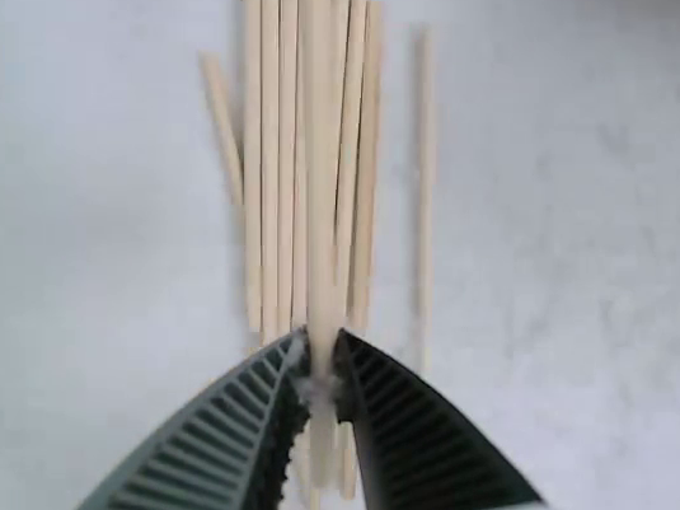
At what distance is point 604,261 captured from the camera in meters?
0.217

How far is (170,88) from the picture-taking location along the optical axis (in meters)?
0.195

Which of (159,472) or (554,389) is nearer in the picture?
(159,472)

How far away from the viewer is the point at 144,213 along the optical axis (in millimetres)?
214

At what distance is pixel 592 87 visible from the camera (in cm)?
19.2

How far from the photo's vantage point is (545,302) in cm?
22.3

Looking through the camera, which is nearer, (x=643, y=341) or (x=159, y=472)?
(x=159, y=472)

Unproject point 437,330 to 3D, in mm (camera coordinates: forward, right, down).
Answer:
(227, 38, 29)

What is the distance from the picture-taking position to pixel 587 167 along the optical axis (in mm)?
203

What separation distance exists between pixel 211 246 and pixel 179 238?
0.012m

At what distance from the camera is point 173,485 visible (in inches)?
3.50

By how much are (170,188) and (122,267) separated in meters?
0.039

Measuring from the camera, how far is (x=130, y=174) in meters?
0.208

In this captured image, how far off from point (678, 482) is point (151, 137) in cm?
26.1

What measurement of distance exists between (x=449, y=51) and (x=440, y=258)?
73mm

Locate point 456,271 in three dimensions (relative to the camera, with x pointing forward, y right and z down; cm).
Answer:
(21.7, 4.4, 0.6)
